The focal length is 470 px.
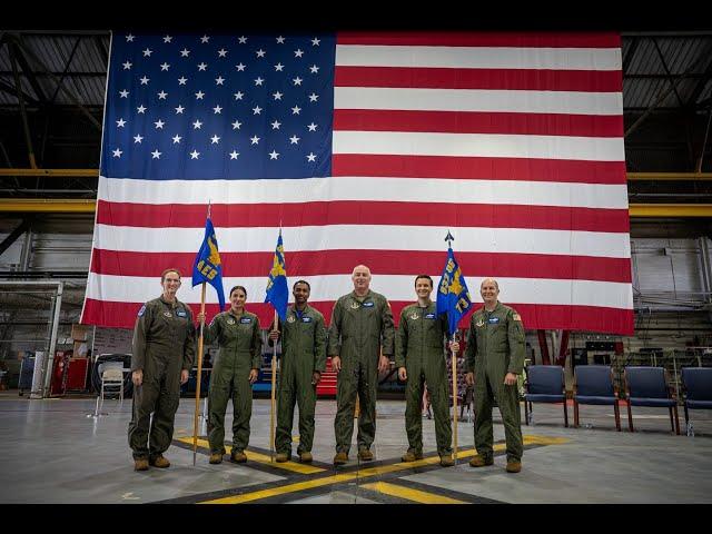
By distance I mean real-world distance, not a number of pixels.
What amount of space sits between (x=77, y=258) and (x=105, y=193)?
8.99m

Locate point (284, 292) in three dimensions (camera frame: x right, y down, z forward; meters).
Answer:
(-0.63, 0.22, 4.14)

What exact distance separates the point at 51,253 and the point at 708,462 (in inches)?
636

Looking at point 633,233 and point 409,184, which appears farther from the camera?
point 633,233

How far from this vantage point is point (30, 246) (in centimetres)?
1428

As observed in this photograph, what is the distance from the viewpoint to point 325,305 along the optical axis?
6.36m

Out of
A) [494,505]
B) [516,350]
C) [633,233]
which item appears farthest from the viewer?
[633,233]

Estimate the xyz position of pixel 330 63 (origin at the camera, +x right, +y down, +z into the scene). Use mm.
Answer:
(-376, -3050, 7059)

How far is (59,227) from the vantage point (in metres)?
14.5

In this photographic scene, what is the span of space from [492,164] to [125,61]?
5.74 meters

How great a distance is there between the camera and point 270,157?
22.6ft

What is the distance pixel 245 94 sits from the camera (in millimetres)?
7090

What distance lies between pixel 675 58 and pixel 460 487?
13597 mm

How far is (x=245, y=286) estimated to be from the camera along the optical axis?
644 centimetres

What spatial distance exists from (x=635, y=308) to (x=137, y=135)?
13845mm

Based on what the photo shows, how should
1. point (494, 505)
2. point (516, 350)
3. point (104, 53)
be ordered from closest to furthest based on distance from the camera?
point (494, 505)
point (516, 350)
point (104, 53)

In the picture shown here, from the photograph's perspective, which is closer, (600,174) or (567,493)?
(567,493)

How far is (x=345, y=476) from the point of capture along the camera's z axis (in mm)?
3160

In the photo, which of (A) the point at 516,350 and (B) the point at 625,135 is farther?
(B) the point at 625,135

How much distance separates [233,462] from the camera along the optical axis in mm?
3619

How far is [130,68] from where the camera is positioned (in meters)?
7.15

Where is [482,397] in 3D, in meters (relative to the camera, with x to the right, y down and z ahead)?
(1.00, 1.04, 3.72)

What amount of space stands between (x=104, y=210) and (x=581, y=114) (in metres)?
7.02
